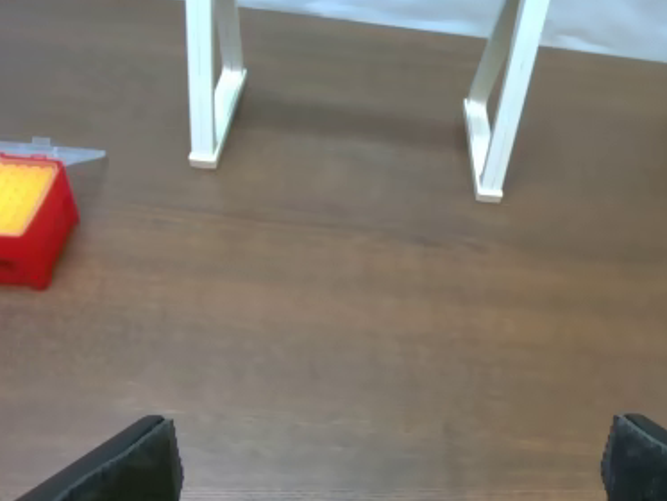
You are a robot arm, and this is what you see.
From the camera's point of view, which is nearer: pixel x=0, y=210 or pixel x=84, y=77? pixel x=0, y=210
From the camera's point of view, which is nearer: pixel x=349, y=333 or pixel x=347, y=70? pixel x=349, y=333
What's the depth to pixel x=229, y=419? 409mm
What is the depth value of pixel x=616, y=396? 437mm
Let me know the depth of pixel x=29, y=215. 443mm
